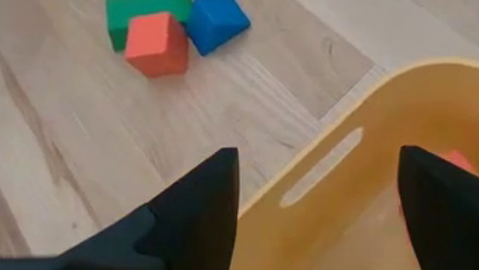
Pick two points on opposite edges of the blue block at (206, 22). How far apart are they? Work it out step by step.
Real size ≈ 3.8 cm
Endpoints: (189, 34), (236, 4)
Size in pixels = √((236 - 189)² + (34 - 4)²) = 56 px
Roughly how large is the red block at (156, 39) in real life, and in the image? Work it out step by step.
Real size ≈ 4.1 cm
Endpoints: (156, 13), (156, 76)
Size in pixels = 76 - 13 = 63 px
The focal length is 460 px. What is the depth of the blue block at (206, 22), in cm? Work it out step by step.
Distance = focal length · real size / size in pixels = 460 · 3.8 / 56 = 31.2 cm
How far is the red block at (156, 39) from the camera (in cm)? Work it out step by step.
Distance = focal length · real size / size in pixels = 460 · 4.1 / 63 = 29.9 cm
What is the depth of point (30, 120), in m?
0.326
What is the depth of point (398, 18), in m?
0.277
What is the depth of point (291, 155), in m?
0.262
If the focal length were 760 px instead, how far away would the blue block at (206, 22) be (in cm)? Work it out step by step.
Distance = focal length · real size / size in pixels = 760 · 3.8 / 56 = 51.6 cm
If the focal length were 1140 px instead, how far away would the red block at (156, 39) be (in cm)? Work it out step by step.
Distance = focal length · real size / size in pixels = 1140 · 4.1 / 63 = 74.2 cm
